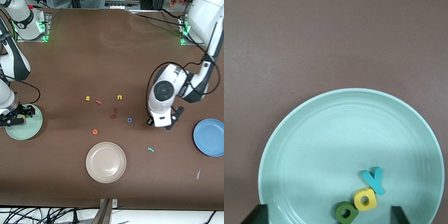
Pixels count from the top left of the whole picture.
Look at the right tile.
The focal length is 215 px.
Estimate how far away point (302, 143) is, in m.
0.234
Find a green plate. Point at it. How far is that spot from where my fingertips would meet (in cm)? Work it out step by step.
Where the fingertips would meet: pixel (331, 211), depth ≈ 16.4 cm
Green plate: pixel (333, 139), depth ≈ 24.0 cm
Ahead = object depth − fingertip depth = 24.0 − 16.4 = 7.6 cm
Right of the fingertips ≈ -0.2 cm
Down from the fingertips ≈ -5.4 cm
Total distance = √(ahead² + right² + down²) = √(7.6² + (-0.2)² + (-5.4)²) = 9.3 cm
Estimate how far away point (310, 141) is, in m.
0.236
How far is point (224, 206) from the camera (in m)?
0.244
